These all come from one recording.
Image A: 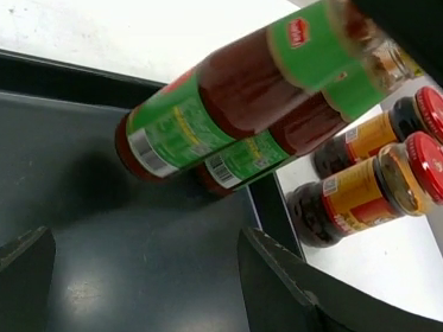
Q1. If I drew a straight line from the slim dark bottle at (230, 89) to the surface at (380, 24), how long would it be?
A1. 77 mm

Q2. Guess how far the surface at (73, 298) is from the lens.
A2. 264 mm

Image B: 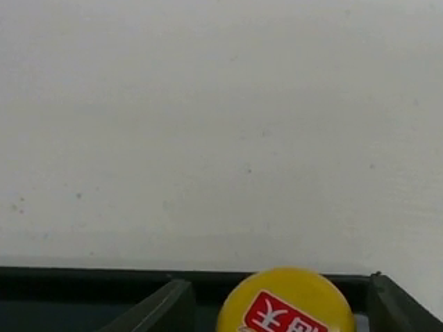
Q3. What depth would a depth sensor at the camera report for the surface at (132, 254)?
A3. 350 mm

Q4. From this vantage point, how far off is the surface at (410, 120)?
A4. 355 mm

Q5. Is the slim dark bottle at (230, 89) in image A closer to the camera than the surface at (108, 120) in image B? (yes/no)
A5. yes

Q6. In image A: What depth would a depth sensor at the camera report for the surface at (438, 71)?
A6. 186 mm

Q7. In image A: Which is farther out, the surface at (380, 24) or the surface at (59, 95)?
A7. the surface at (59, 95)

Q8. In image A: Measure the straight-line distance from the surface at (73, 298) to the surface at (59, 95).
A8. 142 mm

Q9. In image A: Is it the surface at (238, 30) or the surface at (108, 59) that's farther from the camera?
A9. the surface at (238, 30)

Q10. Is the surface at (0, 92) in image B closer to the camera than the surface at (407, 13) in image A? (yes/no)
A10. no

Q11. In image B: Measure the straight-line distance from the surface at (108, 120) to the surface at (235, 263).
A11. 144 mm

